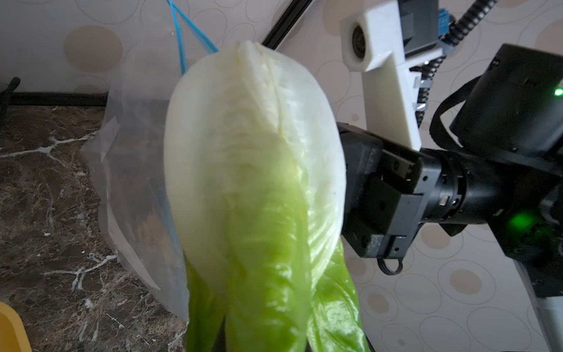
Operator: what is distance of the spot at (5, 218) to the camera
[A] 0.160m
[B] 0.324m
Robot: [B] 0.324m
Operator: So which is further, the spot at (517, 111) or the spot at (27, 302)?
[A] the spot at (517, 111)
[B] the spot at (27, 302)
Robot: [B] the spot at (27, 302)
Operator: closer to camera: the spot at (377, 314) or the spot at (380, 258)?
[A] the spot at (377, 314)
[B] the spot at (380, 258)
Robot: [B] the spot at (380, 258)
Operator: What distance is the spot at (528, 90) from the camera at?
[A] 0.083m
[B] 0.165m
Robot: [B] 0.165m
